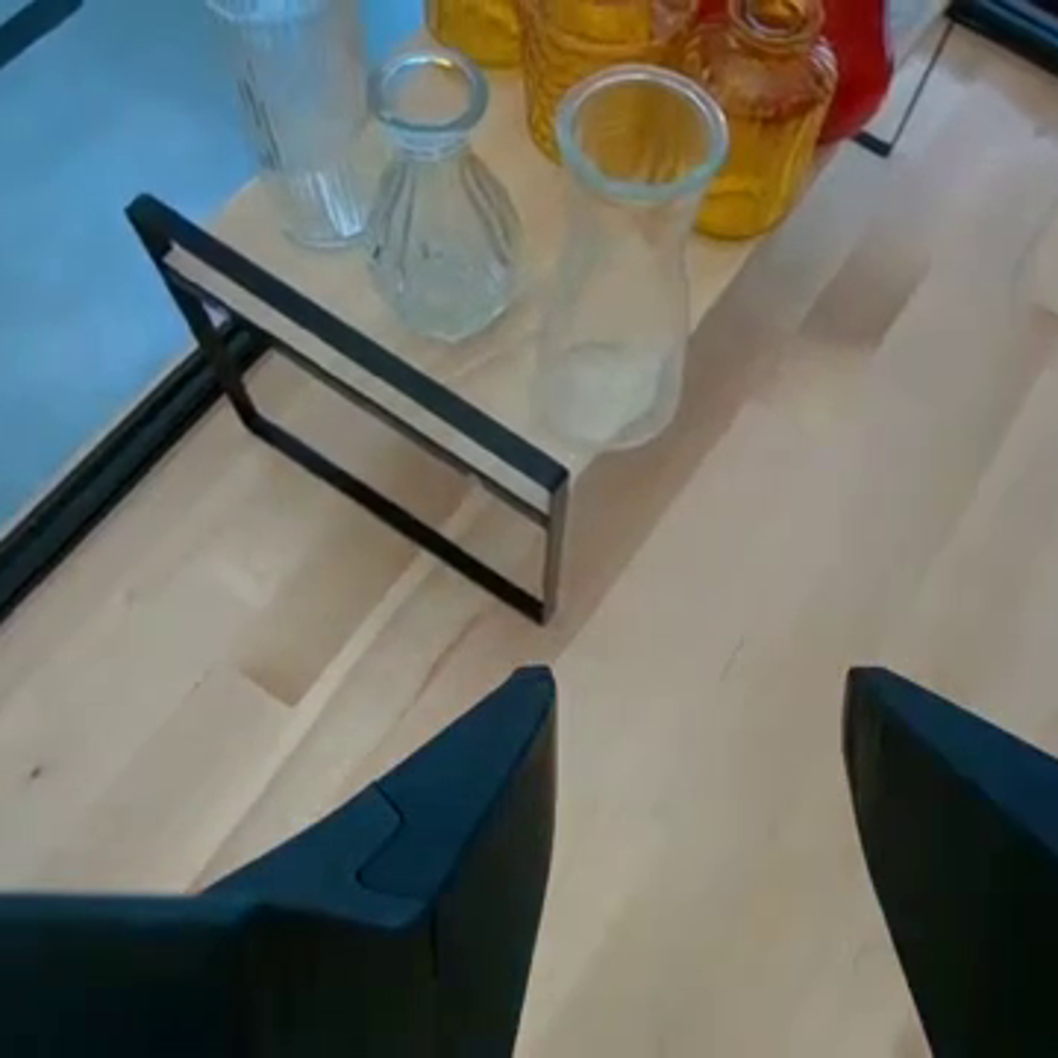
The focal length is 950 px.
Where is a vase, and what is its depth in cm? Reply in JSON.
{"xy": [639, 119], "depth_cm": 30.4}
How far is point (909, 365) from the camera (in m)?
0.577
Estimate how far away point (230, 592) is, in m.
0.488
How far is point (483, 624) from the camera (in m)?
0.495
